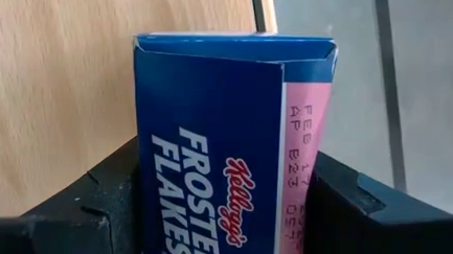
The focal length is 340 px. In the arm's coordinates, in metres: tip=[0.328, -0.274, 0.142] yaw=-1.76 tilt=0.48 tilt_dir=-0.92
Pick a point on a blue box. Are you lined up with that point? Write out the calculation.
Blue box: at (225, 157)
Where the gripper would land: (153, 124)
Error right in the image: about -0.016 m, ignoring height (the point only appears right of the landing spot because of the viewpoint)
Error up in the image: about 0.006 m, ignoring height (the point only appears below the landing spot because of the viewpoint)
Image right, in the arm's axes = (cos(yaw), sin(yaw)) = (cos(-1.76), sin(-1.76)) = (-0.188, -0.982)
Image up, in the arm's axes = (-sin(yaw), cos(yaw)) = (0.982, -0.188)
Move = error right * image right + error up * image up = -0.016 * (-0.188, -0.982) + 0.006 * (0.982, -0.188) = (0.009, 0.015) m
New position = tip + move = (0.328, -0.274) + (0.009, 0.015) = (0.337, -0.259) m
Distance to move = sqrt(0.009^2 + 0.015^2) = 0.017 m
Lined up (within 0.02 m)? 0.017 < 0.02, so yes
